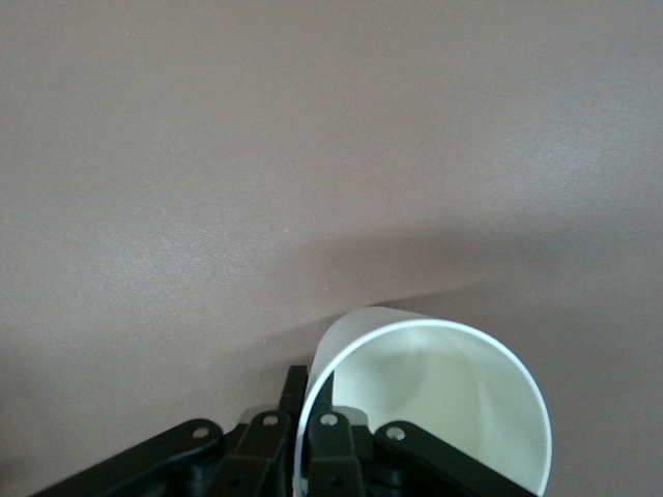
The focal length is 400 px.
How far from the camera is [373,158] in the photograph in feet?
0.68

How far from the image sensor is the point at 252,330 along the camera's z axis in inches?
8.17

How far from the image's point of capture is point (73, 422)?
20.8cm

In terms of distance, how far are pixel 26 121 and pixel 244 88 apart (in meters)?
0.12

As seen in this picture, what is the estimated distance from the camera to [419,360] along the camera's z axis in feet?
0.65

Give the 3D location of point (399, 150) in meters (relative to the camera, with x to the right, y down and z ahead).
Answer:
(0.033, -0.053, 0.208)

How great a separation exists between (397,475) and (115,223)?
7.19 inches

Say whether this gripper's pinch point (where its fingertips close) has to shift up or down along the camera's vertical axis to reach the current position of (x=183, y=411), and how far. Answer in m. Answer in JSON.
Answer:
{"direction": "down", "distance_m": 0.020}

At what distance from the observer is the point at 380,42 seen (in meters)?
0.21

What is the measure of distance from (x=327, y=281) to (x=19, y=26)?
0.21 m

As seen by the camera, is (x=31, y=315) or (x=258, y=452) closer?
(x=258, y=452)

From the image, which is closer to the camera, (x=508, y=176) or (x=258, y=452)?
(x=258, y=452)

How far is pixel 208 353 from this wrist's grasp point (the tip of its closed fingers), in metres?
0.07

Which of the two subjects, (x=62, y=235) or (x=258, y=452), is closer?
(x=258, y=452)

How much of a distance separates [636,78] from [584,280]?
0.11 metres

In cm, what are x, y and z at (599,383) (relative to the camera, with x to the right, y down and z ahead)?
(13.7, 6.8, 20.6)

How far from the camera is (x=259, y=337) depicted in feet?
0.68

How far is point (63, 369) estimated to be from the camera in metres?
0.21

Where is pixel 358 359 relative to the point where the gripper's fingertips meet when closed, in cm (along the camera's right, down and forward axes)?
(2.2, -0.9, 3.7)

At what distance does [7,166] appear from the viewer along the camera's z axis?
0.686ft

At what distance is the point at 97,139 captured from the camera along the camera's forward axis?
0.21 meters

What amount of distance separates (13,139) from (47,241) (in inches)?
2.23

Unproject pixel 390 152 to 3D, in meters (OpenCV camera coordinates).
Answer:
(0.029, -0.052, 0.208)

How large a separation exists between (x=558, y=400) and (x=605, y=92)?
162 millimetres

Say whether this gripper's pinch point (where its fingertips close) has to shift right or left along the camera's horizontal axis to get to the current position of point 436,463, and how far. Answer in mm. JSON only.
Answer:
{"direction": "right", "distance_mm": 35}
